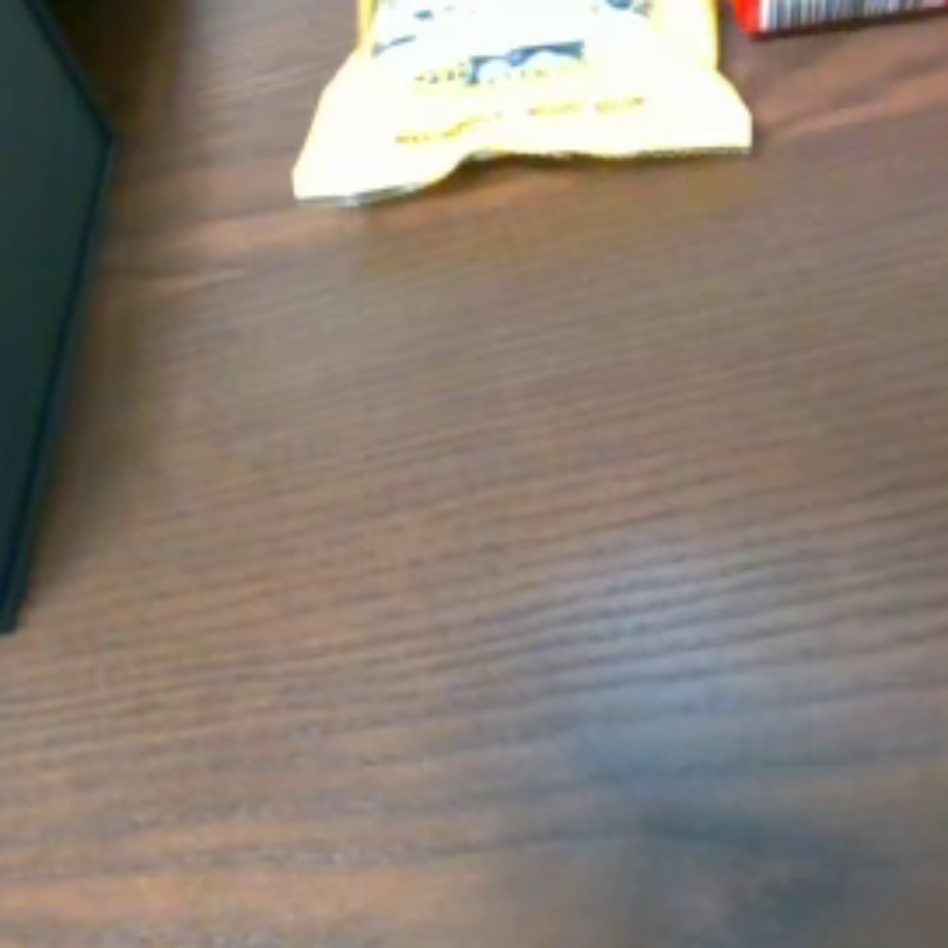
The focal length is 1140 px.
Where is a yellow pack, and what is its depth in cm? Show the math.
Pixel: (501, 68)
Endpoints: (327, 92), (736, 92)
Size in pixels = 736 - 327 = 409 px
True size: about 10.1 cm
Distance = focal length * true size / size in pixels = 1140 * 10.1 / 409 = 28.2 cm
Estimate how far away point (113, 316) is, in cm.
30.1
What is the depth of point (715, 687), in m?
0.206
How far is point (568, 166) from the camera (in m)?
0.287
